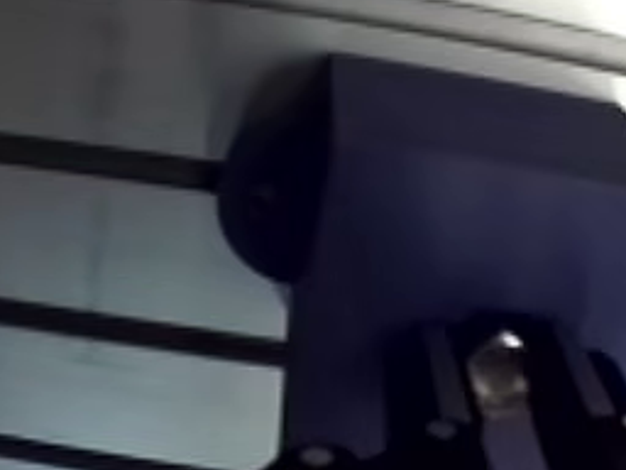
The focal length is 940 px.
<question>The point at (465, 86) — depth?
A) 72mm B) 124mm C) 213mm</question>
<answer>C) 213mm</answer>
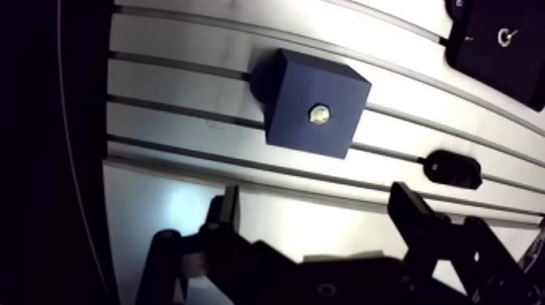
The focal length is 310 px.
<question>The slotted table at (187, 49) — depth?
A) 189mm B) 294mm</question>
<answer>B) 294mm</answer>
